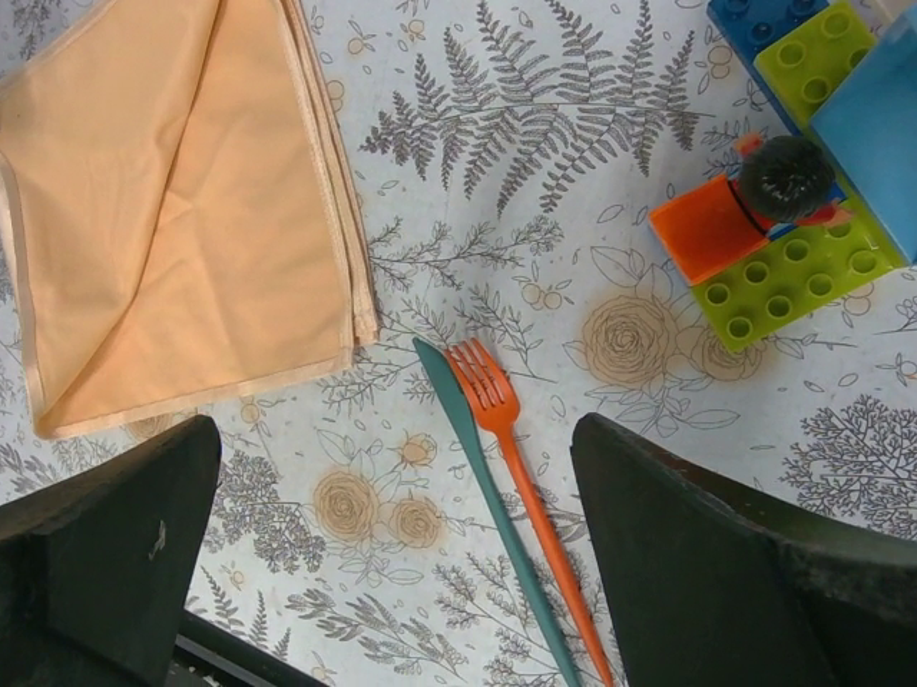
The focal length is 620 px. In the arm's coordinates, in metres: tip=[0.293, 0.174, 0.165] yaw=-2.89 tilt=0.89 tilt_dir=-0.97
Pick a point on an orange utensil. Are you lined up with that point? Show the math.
Orange utensil: at (487, 387)
Going straight down, the gripper lands at: (532, 371)
Offset right in the image ≈ -0.021 m
Offset up in the image ≈ -0.009 m
Image right, in the arm's axes = (cos(yaw), sin(yaw)) = (cos(-2.89), sin(-2.89)) = (-0.969, -0.249)
Image up, in the arm's axes = (-sin(yaw), cos(yaw)) = (0.249, -0.969)
Move = offset right * image right + offset up * image up = -0.021 * (-0.969, -0.249) + (-0.009) * (0.249, -0.969) = (0.018, 0.014) m
New position = tip + move = (0.293, 0.174) + (0.018, 0.014) = (0.311, 0.188) m
Distance to move = sqrt(0.018^2 + 0.014^2) = 0.023 m
Lined up (within 0.02 m)? 0.023 >= 0.02, so no
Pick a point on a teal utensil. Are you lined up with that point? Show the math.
Teal utensil: at (431, 358)
Going straight down, the gripper lands at: (532, 371)
Offset right in the image ≈ -0.050 m
Offset up in the image ≈ 0.005 m
Image right, in the arm's axes = (cos(yaw), sin(yaw)) = (cos(-2.89), sin(-2.89)) = (-0.969, -0.249)
Image up, in the arm's axes = (-sin(yaw), cos(yaw)) = (0.249, -0.969)
Move = offset right * image right + offset up * image up = -0.050 * (-0.969, -0.249) + 0.005 * (0.249, -0.969) = (0.050, 0.008) m
New position = tip + move = (0.293, 0.174) + (0.050, 0.008) = (0.343, 0.182) m
Distance to move = sqrt(0.050^2 + 0.008^2) = 0.051 m
Lined up (within 0.02 m)? 0.051 >= 0.02, so no
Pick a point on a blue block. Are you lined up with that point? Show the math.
Blue block: at (909, 161)
Going straight down, the gripper lands at: (532, 371)
Offset right in the image ≈ 0.134 m
Offset up in the image ≈ 0.077 m
Image right, in the arm's axes = (cos(yaw), sin(yaw)) = (cos(-2.89), sin(-2.89)) = (-0.969, -0.249)
Image up, in the arm's axes = (-sin(yaw), cos(yaw)) = (0.249, -0.969)
Move = offset right * image right + offset up * image up = 0.134 * (-0.969, -0.249) + 0.077 * (0.249, -0.969) = (-0.111, -0.108) m
New position = tip + move = (0.293, 0.174) + (-0.111, -0.108) = (0.182, 0.066) m
Distance to move = sqrt((-0.111)^2 + (-0.108)^2) = 0.155 m
Lined up (within 0.02 m)? 0.155 >= 0.02, so no
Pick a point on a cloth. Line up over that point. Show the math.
Cloth: at (166, 163)
Going straight down, the gripper lands at: (532, 371)
Offset right in the image ≈ -0.215 m
Offset up in the image ≈ 0.118 m
Image right, in the arm's axes = (cos(yaw), sin(yaw)) = (cos(-2.89), sin(-2.89)) = (-0.969, -0.249)
Image up, in the arm's axes = (-sin(yaw), cos(yaw)) = (0.249, -0.969)
Move = offset right * image right + offset up * image up = -0.215 * (-0.969, -0.249) + 0.118 * (0.249, -0.969) = (0.238, -0.061) m
New position = tip + move = (0.293, 0.174) + (0.238, -0.061) = (0.531, 0.113) m
Distance to move = sqrt(0.238^2 + (-0.061)^2) = 0.246 m
Lined up to begin with (within 0.02 m)? 0.246 >= 0.02, so no
